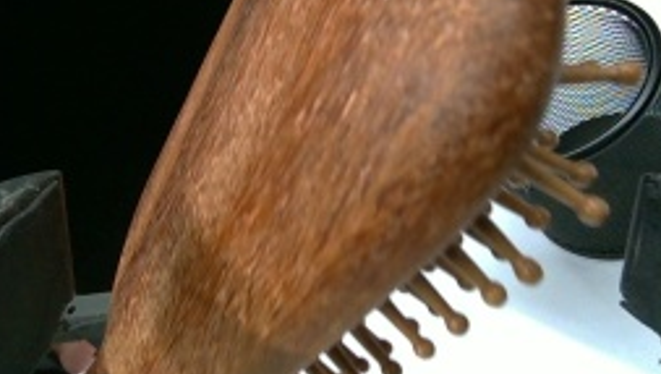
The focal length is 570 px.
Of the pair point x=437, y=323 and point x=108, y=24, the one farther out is point x=108, y=24.
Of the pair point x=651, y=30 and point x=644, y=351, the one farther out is point x=644, y=351.
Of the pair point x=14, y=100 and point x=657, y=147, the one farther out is point x=14, y=100.
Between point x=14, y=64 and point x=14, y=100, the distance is 7.0 centimeters.
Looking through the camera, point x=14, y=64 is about 102.9 centimeters away.
